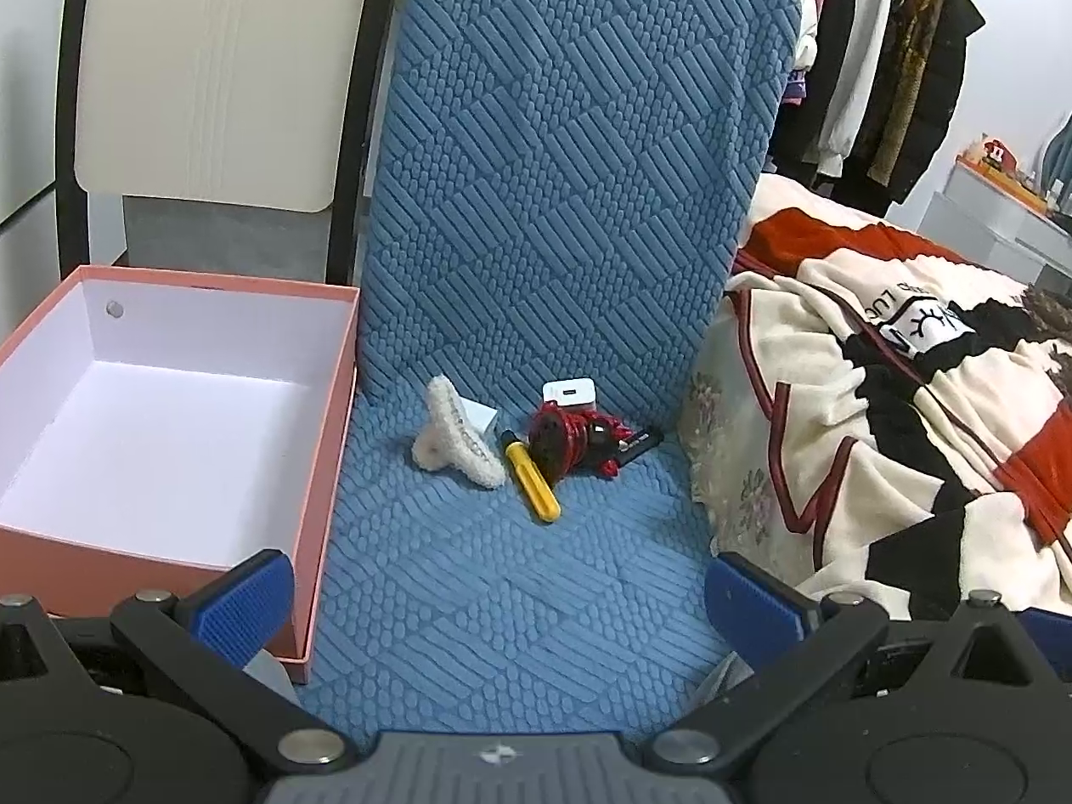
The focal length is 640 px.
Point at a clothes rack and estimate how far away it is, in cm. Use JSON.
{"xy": [877, 4], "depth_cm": 124.3}
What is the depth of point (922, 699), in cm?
6.1
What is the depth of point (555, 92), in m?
0.519
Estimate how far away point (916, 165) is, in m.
1.520
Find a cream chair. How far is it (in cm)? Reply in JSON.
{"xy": [206, 47], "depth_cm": 48.0}
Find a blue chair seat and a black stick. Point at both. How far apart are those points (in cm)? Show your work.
Blue chair seat: pixel (504, 582), depth ≈ 51.0 cm
Black stick: pixel (640, 444), depth ≈ 68.6 cm
Difference across the image ≈ 18.2 cm
Depth difference = 68.6 − 51.0 = 17.6 cm
Straight-line distance = √(difference across the image² + depth difference²) = √(18.2² + 17.6²) = 25.3 cm
